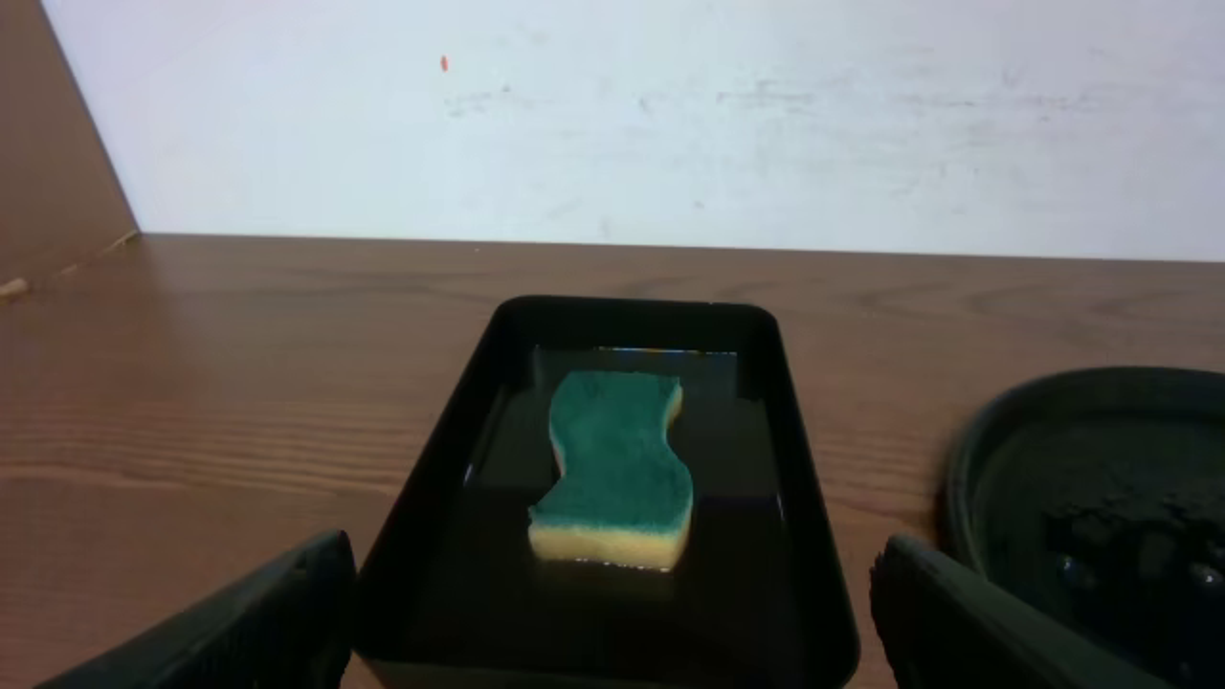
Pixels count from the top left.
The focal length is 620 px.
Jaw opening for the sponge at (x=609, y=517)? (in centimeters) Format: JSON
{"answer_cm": 6.4}

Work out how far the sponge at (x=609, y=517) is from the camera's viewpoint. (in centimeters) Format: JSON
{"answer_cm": 27.6}

